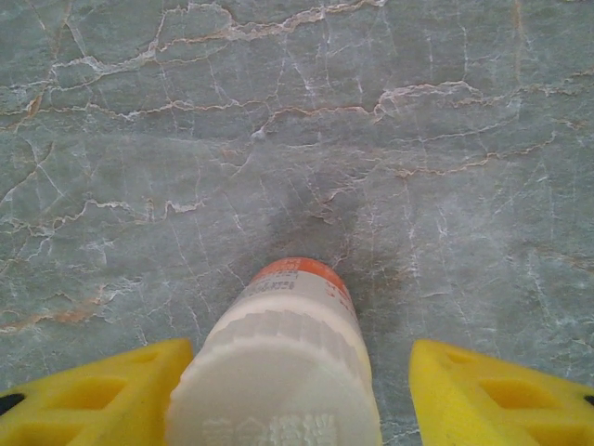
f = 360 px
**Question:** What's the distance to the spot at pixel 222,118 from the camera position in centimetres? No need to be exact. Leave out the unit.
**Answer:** 15

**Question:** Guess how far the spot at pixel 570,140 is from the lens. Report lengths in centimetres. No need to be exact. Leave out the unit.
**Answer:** 14

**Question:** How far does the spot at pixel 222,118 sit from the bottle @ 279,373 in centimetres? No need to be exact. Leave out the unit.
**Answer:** 11

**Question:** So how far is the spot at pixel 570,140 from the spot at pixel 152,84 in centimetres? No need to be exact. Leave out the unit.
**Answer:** 17

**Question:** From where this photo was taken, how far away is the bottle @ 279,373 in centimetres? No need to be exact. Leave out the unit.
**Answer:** 7

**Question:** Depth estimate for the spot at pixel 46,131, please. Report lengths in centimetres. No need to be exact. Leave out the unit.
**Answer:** 15

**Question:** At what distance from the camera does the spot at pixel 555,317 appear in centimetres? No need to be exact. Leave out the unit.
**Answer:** 14

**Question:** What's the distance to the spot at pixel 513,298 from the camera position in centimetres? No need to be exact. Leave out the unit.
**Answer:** 14

